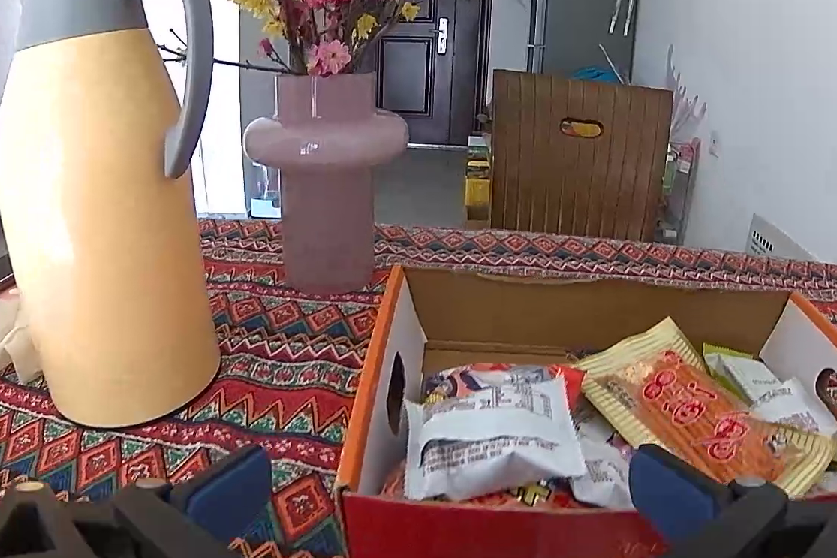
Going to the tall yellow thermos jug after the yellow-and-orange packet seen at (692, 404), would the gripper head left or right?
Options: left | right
left
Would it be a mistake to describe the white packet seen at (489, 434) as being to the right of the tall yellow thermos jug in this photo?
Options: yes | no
no
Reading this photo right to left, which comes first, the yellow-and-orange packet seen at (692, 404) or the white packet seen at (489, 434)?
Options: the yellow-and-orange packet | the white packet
the yellow-and-orange packet
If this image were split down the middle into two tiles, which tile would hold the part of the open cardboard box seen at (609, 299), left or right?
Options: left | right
right
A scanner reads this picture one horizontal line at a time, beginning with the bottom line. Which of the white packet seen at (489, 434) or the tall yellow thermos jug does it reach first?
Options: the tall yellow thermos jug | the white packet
the white packet
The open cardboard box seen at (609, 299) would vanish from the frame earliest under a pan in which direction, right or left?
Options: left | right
left
